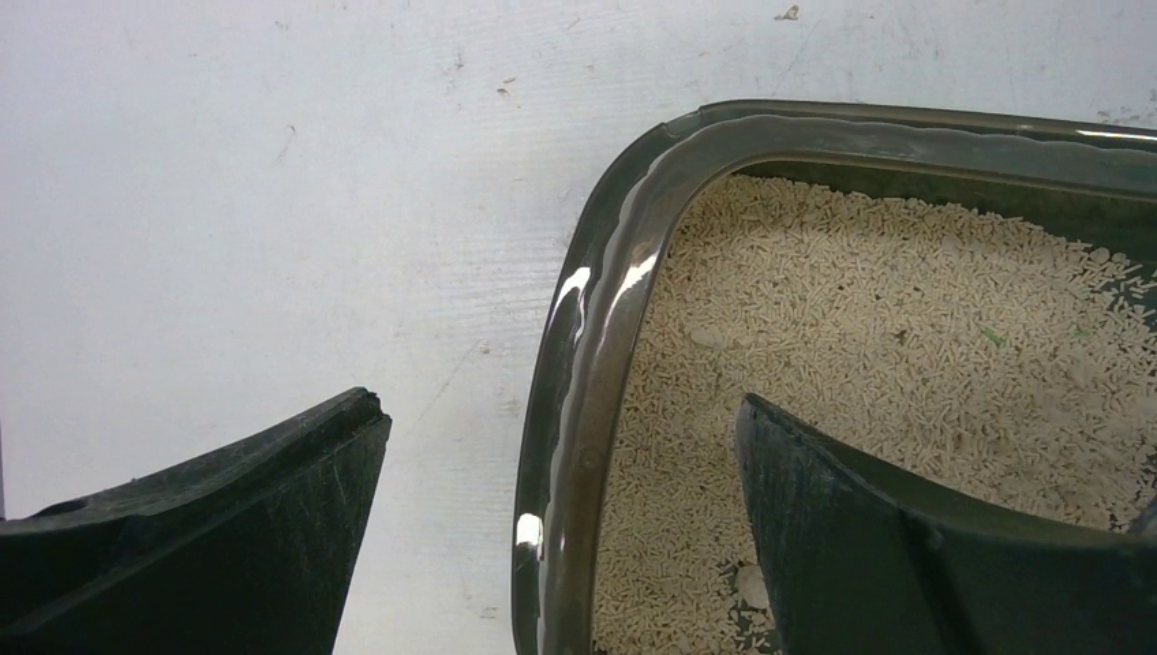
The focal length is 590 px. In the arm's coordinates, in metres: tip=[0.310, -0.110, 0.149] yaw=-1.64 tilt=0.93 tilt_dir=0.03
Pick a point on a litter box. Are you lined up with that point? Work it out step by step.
Litter box: at (1062, 173)
Where the gripper would land if it went straight down: (570, 395)
Gap right in the image ~ 0.144 m
Gap up in the image ~ 0.067 m
Image right, in the arm's axes = (cos(yaw), sin(yaw)) = (cos(-1.64), sin(-1.64)) = (-0.069, -0.998)
Image up, in the arm's axes = (-sin(yaw), cos(yaw)) = (0.998, -0.069)
Move = gap right * image right + gap up * image up = 0.144 * (-0.069, -0.998) + 0.067 * (0.998, -0.069) = (0.057, -0.148) m
Goal = tip + move = (0.310, -0.110) + (0.057, -0.148) = (0.367, -0.258) m
Distance to move = sqrt(0.057**2 + (-0.148)**2) = 0.159 m
Lined up (within 0.02 m)? 0.159 >= 0.02, so no
